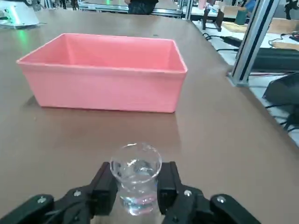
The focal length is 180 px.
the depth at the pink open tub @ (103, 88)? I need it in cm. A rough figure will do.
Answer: 36 centimetres
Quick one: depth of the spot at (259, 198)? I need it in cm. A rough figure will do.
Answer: 26 centimetres
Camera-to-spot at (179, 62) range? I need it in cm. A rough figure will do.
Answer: 41 centimetres
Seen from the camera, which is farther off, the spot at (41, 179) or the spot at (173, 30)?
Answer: The spot at (173, 30)
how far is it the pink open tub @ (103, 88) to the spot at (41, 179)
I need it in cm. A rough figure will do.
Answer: 19 centimetres
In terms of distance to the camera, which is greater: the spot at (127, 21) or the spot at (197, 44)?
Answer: The spot at (127, 21)
